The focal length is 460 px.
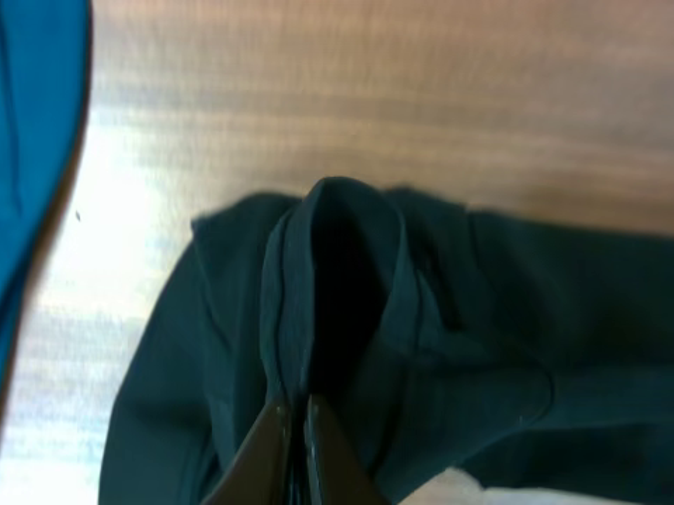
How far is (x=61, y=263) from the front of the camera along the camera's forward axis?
26.9 centimetres

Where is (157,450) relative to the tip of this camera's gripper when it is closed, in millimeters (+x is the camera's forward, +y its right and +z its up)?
(155, -93, -79)

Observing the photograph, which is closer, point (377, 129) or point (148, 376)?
point (148, 376)

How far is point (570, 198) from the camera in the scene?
0.988 feet

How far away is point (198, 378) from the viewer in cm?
25.5

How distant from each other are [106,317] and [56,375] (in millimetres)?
48

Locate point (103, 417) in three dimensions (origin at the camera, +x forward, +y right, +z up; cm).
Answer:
(27.5, -14.7, -10.4)

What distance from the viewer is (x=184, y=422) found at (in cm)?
25.0

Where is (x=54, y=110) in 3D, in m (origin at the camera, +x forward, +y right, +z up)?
(0.258, -0.168, 0.085)

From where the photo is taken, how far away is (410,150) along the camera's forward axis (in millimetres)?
290

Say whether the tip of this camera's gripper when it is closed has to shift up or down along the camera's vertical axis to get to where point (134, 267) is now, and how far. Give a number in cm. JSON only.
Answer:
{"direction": "up", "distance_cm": 2.5}

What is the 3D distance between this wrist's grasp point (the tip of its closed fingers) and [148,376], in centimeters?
19.7

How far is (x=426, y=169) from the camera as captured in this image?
0.291 meters

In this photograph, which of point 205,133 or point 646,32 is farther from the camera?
point 646,32

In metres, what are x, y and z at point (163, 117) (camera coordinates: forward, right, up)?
(0.273, -0.107, 0.084)

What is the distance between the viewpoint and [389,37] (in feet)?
0.939

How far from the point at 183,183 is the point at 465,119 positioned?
18.1cm

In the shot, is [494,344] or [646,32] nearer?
[494,344]

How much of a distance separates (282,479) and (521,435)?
25.9 centimetres

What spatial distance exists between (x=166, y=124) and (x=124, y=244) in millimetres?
79

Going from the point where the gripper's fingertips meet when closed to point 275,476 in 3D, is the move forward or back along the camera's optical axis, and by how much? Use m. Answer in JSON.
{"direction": "back", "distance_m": 0.033}

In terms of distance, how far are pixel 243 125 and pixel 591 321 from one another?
0.244 meters

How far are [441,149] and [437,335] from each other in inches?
4.56

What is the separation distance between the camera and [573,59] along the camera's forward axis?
0.981 ft

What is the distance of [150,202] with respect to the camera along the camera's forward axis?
274mm
